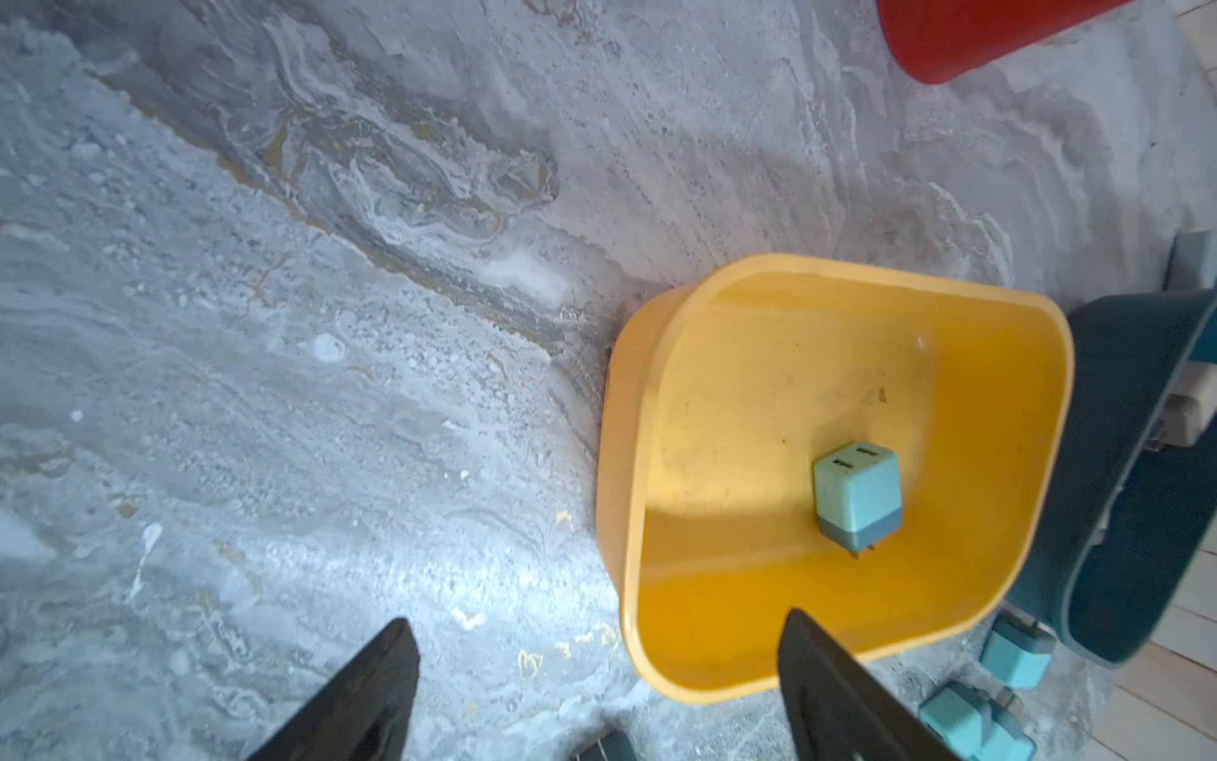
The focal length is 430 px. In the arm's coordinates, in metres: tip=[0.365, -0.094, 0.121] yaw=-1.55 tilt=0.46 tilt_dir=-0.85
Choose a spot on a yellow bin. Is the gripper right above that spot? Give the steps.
Yellow bin: at (783, 360)
Where the gripper would land: (514, 466)
Gap right in the image: about 0.146 m
Gap up in the image: about 0.040 m
Image right, in the arm's axes = (cos(yaw), sin(yaw)) = (cos(-1.55), sin(-1.55)) = (0.021, -1.000)
Image up, in the arm's axes = (-sin(yaw), cos(yaw)) = (1.000, 0.021)
Move = gap right * image right + gap up * image up = 0.146 * (0.021, -1.000) + 0.040 * (1.000, 0.021) = (0.043, -0.145) m
Goal = tip + move = (0.365, -0.094) + (0.043, -0.145) = (0.408, -0.239) m
Distance to move = sqrt(0.043^2 + (-0.145)^2) = 0.151 m
Lined up (within 0.02 m)? 0.151 >= 0.02, so no
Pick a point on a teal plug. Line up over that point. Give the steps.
Teal plug: at (859, 508)
Where the gripper would land: (514, 466)
Gap right in the image: about 0.181 m
Gap up in the image: about -0.036 m
Image right, in the arm's axes = (cos(yaw), sin(yaw)) = (cos(-1.55), sin(-1.55)) = (0.021, -1.000)
Image up, in the arm's axes = (-sin(yaw), cos(yaw)) = (1.000, 0.021)
Move = gap right * image right + gap up * image up = 0.181 * (0.021, -1.000) + (-0.036) * (1.000, 0.021) = (-0.032, -0.182) m
Goal = tip + move = (0.365, -0.094) + (-0.032, -0.182) = (0.333, -0.276) m
Distance to move = sqrt((-0.032)^2 + (-0.182)^2) = 0.185 m
Lined up before moving (within 0.02 m)? 0.185 >= 0.02, so no
